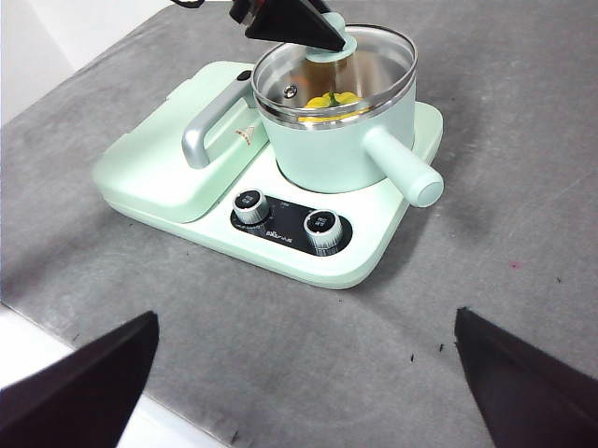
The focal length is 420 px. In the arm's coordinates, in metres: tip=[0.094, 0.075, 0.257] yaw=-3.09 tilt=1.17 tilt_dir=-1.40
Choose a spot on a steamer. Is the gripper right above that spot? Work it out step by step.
Steamer: at (336, 150)
Spot straight below the gripper: below the picture
Offset right in the picture ≈ -0.006 m
Offset up in the picture ≈ 0.249 m
Picture right, in the arm's axes = (cos(yaw), sin(yaw)) = (cos(-3.09), sin(-3.09)) = (-0.999, -0.052)
Picture up, in the arm's axes = (-sin(yaw), cos(yaw)) = (0.052, -0.999)
Move = offset right · picture right + offset up · picture up = -0.006 · (-0.999, -0.052) + 0.249 · (0.052, -0.999) = (0.019, -0.248) m
New position = tip + move = (0.094, 0.075) + (0.019, -0.248) = (0.113, -0.173) m
Length of the move = √(0.019² + (-0.248)²) = 0.249 m
Lined up (within 0.02 m)? 0.249 ≥ 0.02, so no
